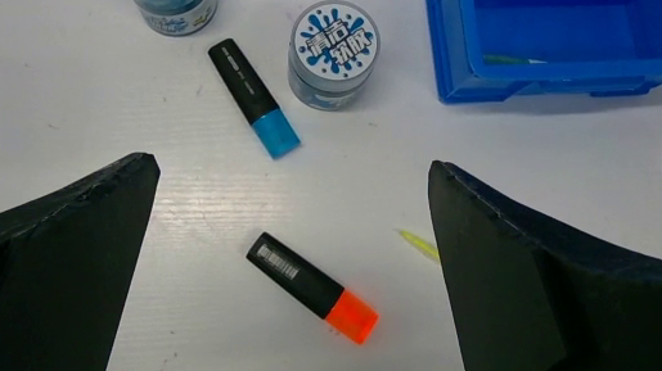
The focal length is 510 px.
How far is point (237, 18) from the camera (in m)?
0.43
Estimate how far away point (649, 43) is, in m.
0.42
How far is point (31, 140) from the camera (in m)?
0.39
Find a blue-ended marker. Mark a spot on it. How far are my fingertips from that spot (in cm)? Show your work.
Where the fingertips would meet: at (289, 168), depth: about 14.9 cm
Blue-ended marker: at (265, 117), depth: about 39.3 cm
Forward = object depth - fingertip depth = 39.3 - 14.9 = 24.4 cm
Right of the fingertips: about -2.8 cm
Down from the fingertips: about -1.3 cm
Straight-line distance = sqrt(forward^2 + right^2 + down^2) = sqrt(24.4^2 + (-2.8)^2 + (-1.3)^2) = 24.6 cm
